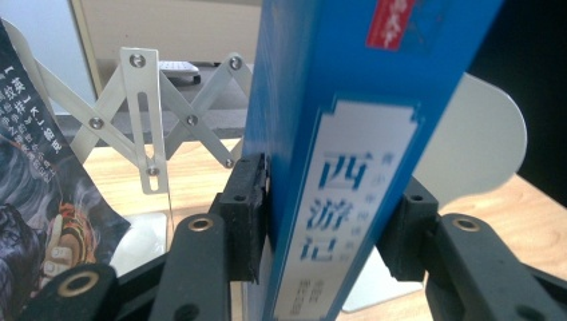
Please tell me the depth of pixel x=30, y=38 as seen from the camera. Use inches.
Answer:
about 42.8 inches
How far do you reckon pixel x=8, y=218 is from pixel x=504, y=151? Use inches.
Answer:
about 11.3 inches
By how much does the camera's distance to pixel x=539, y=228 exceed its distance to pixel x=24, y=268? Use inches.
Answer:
about 7.7 inches
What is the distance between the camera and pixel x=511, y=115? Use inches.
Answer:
about 7.1 inches
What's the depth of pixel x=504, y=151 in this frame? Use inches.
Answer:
about 7.3 inches
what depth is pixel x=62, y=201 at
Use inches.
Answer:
about 7.4 inches
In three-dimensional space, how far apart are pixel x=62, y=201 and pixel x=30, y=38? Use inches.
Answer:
about 51.5 inches
